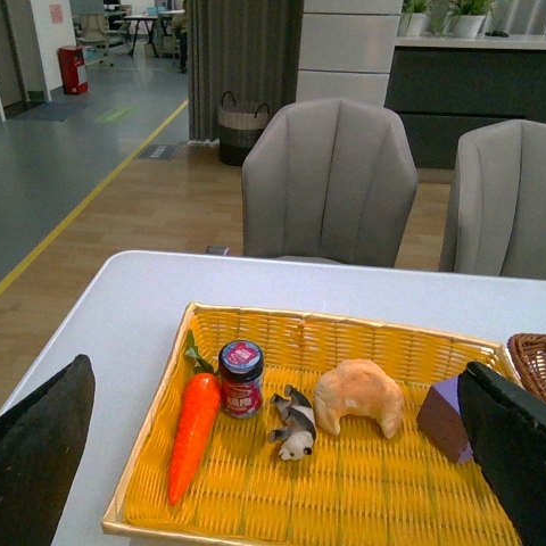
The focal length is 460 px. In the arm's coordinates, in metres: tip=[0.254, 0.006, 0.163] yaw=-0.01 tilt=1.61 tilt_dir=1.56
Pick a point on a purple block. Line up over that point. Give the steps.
Purple block: pixel (438, 418)
Where the gripper would land: below the picture
Error right in the picture ≈ 0.212 m
Error up in the picture ≈ 0.259 m
Picture right, in the arm's axes = (cos(yaw), sin(yaw)) = (cos(-0.01), sin(-0.01)) = (1.000, -0.010)
Picture up, in the arm's axes = (-sin(yaw), cos(yaw)) = (0.010, 1.000)
Move = error right × picture right + error up × picture up = 0.212 × (1.000, -0.010) + 0.259 × (0.010, 1.000) = (0.215, 0.257) m
Target = tip + move = (0.254, 0.006) + (0.215, 0.257) = (0.469, 0.263) m
Length of the move = √(0.215² + 0.257²) = 0.335 m
Lined up before the move (within 0.02 m)? 0.335 ≥ 0.02, so no
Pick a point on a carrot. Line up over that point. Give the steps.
Carrot: pixel (193, 435)
Where the gripper would land: below the picture
Error right in the picture ≈ -0.034 m
Error up in the picture ≈ 0.248 m
Picture right, in the arm's axes = (cos(yaw), sin(yaw)) = (cos(-0.01), sin(-0.01)) = (1.000, -0.010)
Picture up, in the arm's axes = (-sin(yaw), cos(yaw)) = (0.010, 1.000)
Move = error right × picture right + error up × picture up = -0.034 × (1.000, -0.010) + 0.248 × (0.010, 1.000) = (-0.032, 0.248) m
Target = tip + move = (0.254, 0.006) + (-0.032, 0.248) = (0.222, 0.254) m
Length of the move = √((-0.032)² + 0.248²) = 0.250 m
Lined up before the move (within 0.02 m)? 0.250 ≥ 0.02, so no
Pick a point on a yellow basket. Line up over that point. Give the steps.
Yellow basket: pixel (152, 501)
Where the gripper would land: below the picture
Error right in the picture ≈ -0.067 m
Error up in the picture ≈ 0.181 m
Picture right, in the arm's axes = (cos(yaw), sin(yaw)) = (cos(-0.01), sin(-0.01)) = (1.000, -0.010)
Picture up, in the arm's axes = (-sin(yaw), cos(yaw)) = (0.010, 1.000)
Move = error right × picture right + error up × picture up = -0.067 × (1.000, -0.010) + 0.181 × (0.010, 1.000) = (-0.065, 0.182) m
Target = tip + move = (0.254, 0.006) + (-0.065, 0.182) = (0.189, 0.188) m
Length of the move = √((-0.065)² + 0.182²) = 0.193 m
Lined up before the move (within 0.02 m)? 0.193 ≥ 0.02, so no
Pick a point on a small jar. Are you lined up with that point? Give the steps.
Small jar: pixel (241, 379)
Where the gripper would land: below the picture
Error right in the picture ≈ 0.011 m
Error up in the picture ≈ 0.276 m
Picture right, in the arm's axes = (cos(yaw), sin(yaw)) = (cos(-0.01), sin(-0.01)) = (1.000, -0.010)
Picture up, in the arm's axes = (-sin(yaw), cos(yaw)) = (0.010, 1.000)
Move = error right × picture right + error up × picture up = 0.011 × (1.000, -0.010) + 0.276 × (0.010, 1.000) = (0.014, 0.276) m
Target = tip + move = (0.254, 0.006) + (0.014, 0.276) = (0.268, 0.282) m
Length of the move = √(0.014² + 0.276²) = 0.276 m
Lined up (within 0.02 m)? 0.276 ≥ 0.02, so no
